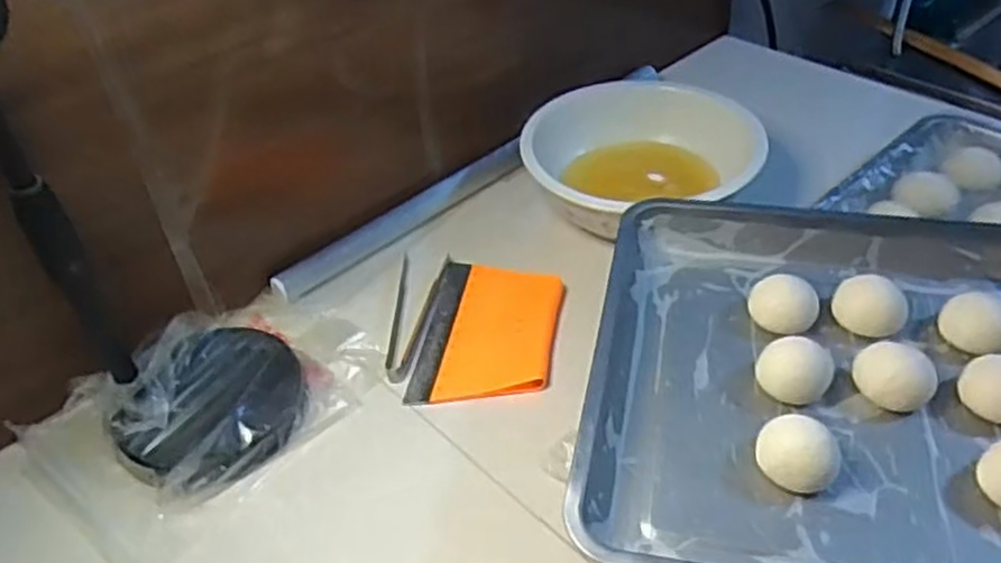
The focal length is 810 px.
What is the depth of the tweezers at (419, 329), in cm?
81.8
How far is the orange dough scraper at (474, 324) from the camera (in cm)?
79.3
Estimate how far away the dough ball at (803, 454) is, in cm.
58.6
